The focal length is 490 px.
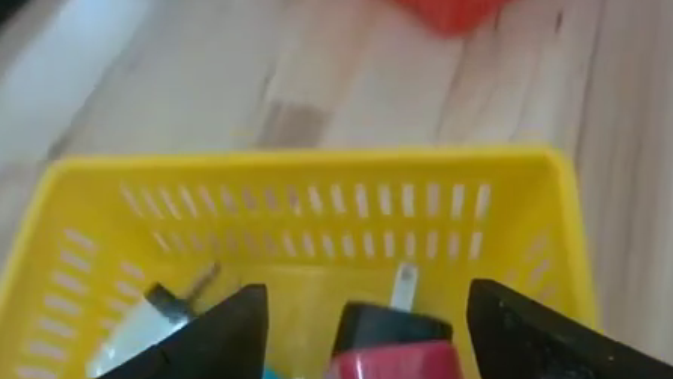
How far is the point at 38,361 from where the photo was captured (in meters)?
0.140

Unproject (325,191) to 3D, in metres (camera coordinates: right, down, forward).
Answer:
(-0.003, 0.001, 0.146)

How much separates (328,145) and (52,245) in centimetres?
11.1

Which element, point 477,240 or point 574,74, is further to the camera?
point 574,74

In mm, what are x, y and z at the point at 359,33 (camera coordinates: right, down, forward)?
(11, -75, 242)

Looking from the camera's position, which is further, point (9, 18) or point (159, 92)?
point (9, 18)

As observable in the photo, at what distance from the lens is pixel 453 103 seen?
0.692 ft

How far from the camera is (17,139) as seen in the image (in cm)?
24.3

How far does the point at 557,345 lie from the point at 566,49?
180mm

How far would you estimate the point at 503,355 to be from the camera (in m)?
0.088

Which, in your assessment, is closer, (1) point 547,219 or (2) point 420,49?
(1) point 547,219

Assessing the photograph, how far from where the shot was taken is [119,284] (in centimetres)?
17.0

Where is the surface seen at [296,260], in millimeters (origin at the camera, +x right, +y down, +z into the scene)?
(-15, 26, 178)

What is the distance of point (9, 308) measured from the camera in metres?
0.132

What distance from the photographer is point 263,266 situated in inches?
7.19

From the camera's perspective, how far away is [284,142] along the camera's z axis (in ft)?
0.704

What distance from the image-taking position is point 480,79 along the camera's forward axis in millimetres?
215

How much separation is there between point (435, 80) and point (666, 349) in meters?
0.133

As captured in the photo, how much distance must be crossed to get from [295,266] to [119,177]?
68 millimetres

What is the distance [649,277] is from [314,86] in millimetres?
153

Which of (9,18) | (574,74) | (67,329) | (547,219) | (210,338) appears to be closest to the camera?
(210,338)

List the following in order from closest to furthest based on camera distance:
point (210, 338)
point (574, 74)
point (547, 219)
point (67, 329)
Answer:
1. point (210, 338)
2. point (547, 219)
3. point (67, 329)
4. point (574, 74)

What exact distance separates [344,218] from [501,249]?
0.051m
